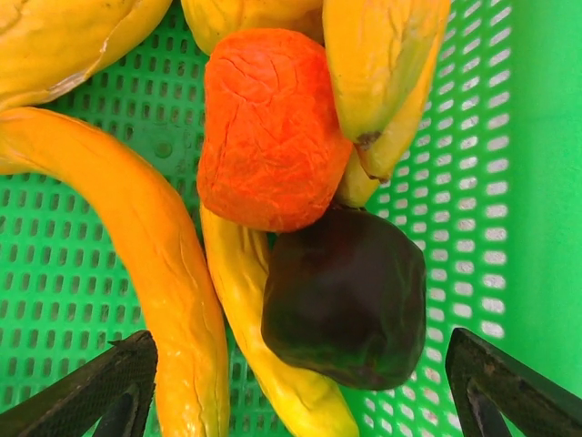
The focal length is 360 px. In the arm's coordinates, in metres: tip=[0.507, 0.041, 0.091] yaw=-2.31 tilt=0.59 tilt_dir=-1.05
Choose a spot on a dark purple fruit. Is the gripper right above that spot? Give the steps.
Dark purple fruit: at (350, 296)
Where the gripper would land: (293, 337)
Gap right in the image ≈ 0.016 m
Gap up in the image ≈ 0.013 m
Image right, in the arm's axes = (cos(yaw), sin(yaw)) = (cos(-2.31), sin(-2.31)) = (-0.674, -0.739)
Image up, in the arm's axes = (-sin(yaw), cos(yaw)) = (0.739, -0.674)
Move = gap right * image right + gap up * image up = 0.016 * (-0.674, -0.739) + 0.013 * (0.739, -0.674) = (-0.001, -0.021) m
Goal = tip + move = (0.507, 0.041) + (-0.001, -0.021) = (0.506, 0.020) m
Length of the move = sqrt((-0.001)^2 + (-0.021)^2) = 0.021 m
Lined up (within 0.02 m)? 0.021 >= 0.02, so no
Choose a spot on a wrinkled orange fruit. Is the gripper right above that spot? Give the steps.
Wrinkled orange fruit: at (268, 132)
Where the gripper would land: (293, 337)
Gap right in the image ≈ -0.010 m
Gap up in the image ≈ 0.056 m
Image right, in the arm's axes = (cos(yaw), sin(yaw)) = (cos(-2.31), sin(-2.31)) = (-0.674, -0.739)
Image up, in the arm's axes = (-sin(yaw), cos(yaw)) = (0.739, -0.674)
Move = gap right * image right + gap up * image up = -0.010 * (-0.674, -0.739) + 0.056 * (0.739, -0.674) = (0.048, -0.030) m
Goal = tip + move = (0.507, 0.041) + (0.048, -0.030) = (0.555, 0.011) m
Length of the move = sqrt(0.048^2 + (-0.030)^2) = 0.057 m
Lined up (within 0.02 m)? 0.057 >= 0.02, so no
